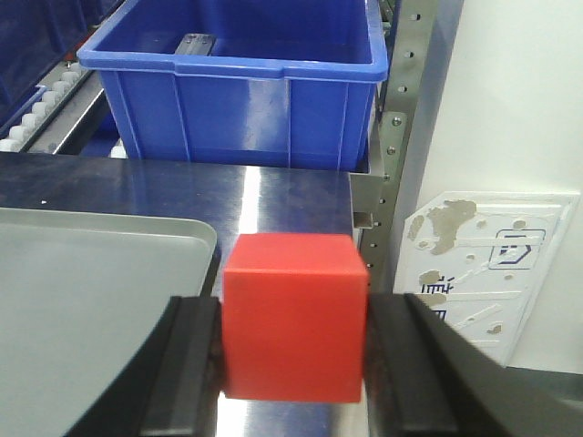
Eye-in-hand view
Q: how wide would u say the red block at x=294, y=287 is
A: I'd put it at 0.032 m.
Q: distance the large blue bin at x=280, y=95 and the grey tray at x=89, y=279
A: Straight line: 0.278 m.
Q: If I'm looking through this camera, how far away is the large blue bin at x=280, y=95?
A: It's roughly 0.518 m from the lens.
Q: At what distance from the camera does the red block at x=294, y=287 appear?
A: That's 0.100 m.
